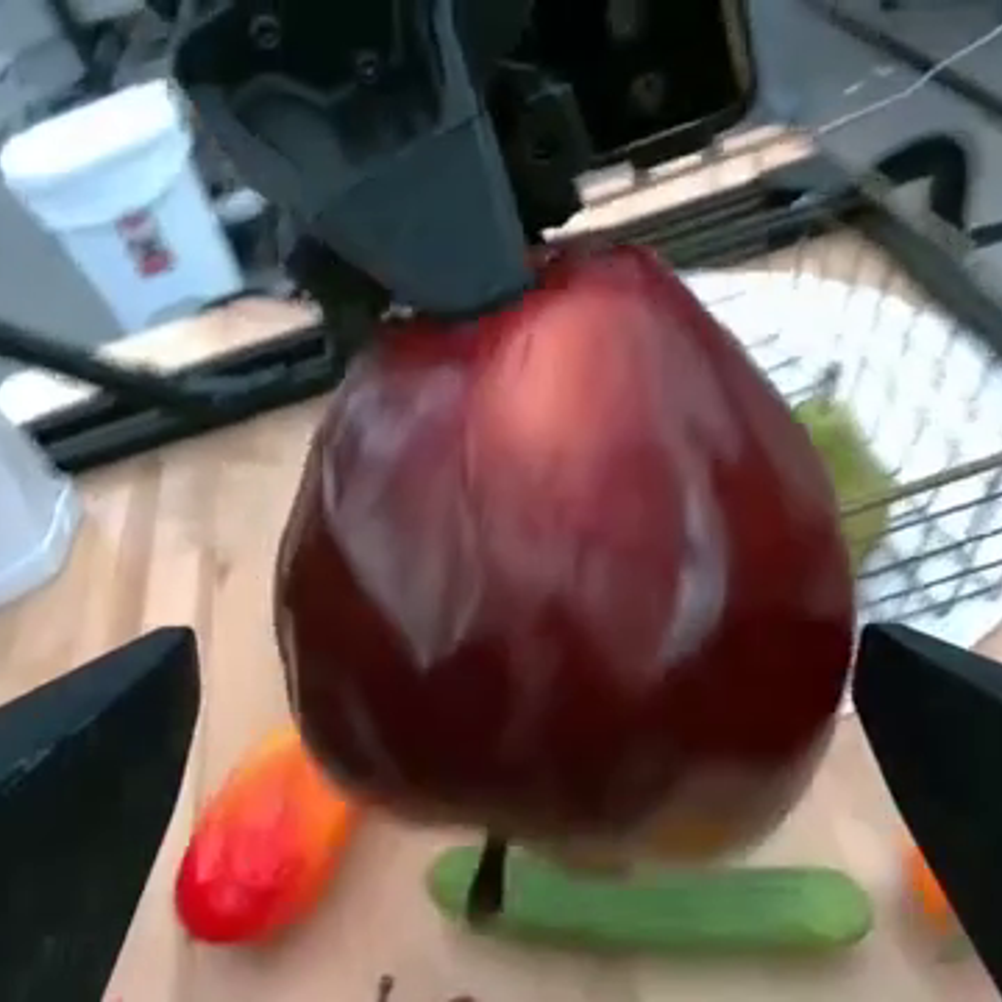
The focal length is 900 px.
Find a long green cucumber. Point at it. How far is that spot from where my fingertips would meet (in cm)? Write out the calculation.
Where the fingertips would meet: at (524, 660), depth ≈ 10.9 cm
Long green cucumber: at (783, 908), depth ≈ 32.0 cm
Forward = object depth - fingertip depth = 32.0 - 10.9 = 21.1 cm
Right of the fingertips ≈ 11.4 cm
Down from the fingertips ≈ 12.6 cm
Straight-line distance = sqrt(forward^2 + right^2 + down^2) = sqrt(21.1^2 + 11.4^2 + 12.6^2) = 27.1 cm
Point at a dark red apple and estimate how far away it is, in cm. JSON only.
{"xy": [566, 597], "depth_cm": 10.0}
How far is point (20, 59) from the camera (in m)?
2.342
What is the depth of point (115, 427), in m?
0.700
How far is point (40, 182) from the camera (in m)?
2.101
